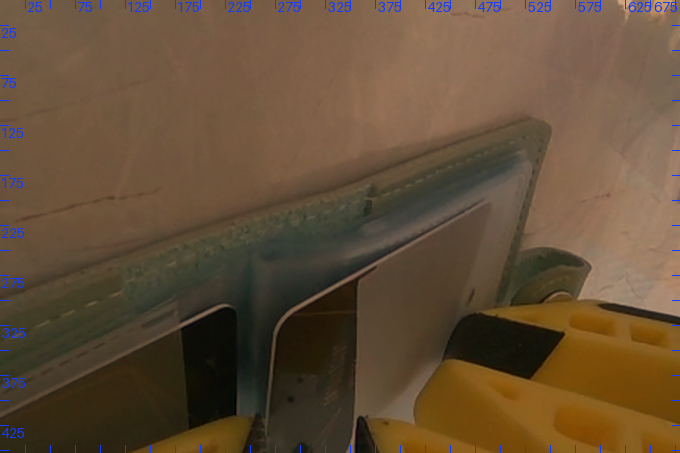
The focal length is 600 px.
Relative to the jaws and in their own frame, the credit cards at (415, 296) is 2 cm right, 1 cm up and 3 cm forward.
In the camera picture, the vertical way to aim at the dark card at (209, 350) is up.
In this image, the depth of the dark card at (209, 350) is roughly 9 cm.
